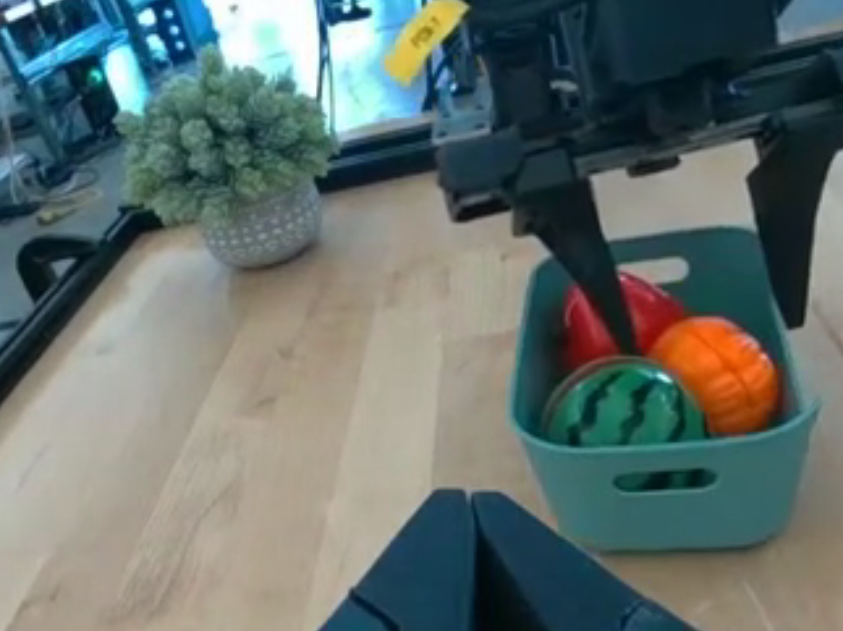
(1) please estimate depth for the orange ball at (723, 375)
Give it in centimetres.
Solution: It's 32.0cm away.
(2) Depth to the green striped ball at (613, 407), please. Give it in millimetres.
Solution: I'd estimate 297mm.
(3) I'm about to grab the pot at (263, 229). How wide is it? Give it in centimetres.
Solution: About 4.8cm across.
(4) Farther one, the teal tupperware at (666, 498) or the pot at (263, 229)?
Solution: Looks like the pot.
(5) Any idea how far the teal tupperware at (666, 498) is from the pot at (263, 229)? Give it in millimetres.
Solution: Close to 385mm.
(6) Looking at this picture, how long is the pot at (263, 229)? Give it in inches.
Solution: About 3.3in, I think.
